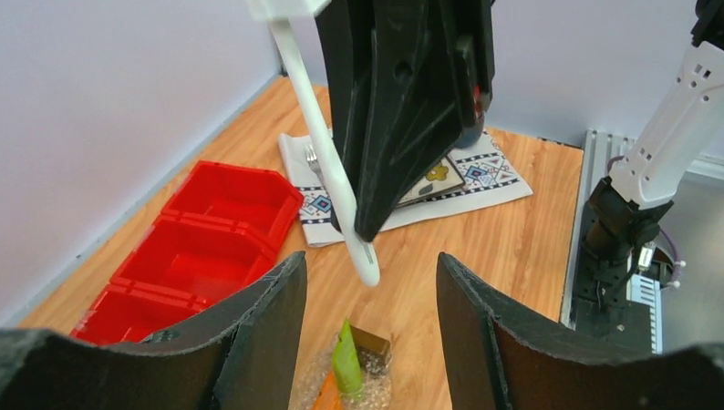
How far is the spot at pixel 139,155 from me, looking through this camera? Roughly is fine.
28 in

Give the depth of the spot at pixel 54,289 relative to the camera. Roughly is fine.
24 in

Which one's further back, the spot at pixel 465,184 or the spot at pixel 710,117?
the spot at pixel 465,184

